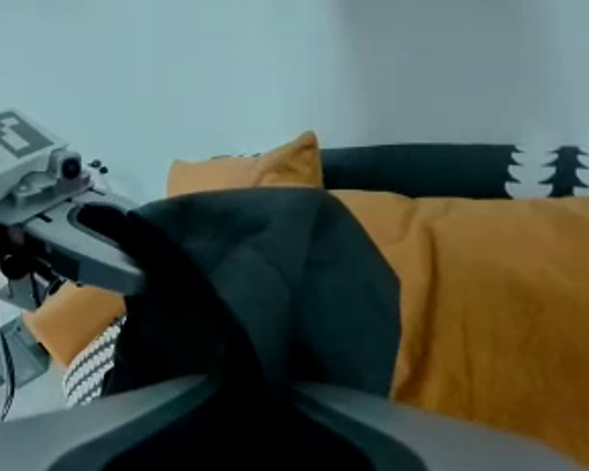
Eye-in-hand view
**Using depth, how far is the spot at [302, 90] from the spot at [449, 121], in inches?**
approx 9.7 in

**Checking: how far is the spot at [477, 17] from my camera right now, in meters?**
Roughly 0.266 m from the viewpoint.

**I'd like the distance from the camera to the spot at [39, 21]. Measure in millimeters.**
Close to 981 mm.

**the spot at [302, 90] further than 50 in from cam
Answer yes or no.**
no

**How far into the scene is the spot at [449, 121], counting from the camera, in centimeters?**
About 35.9 cm from the camera.

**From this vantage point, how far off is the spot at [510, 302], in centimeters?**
Maybe 18.0 cm.

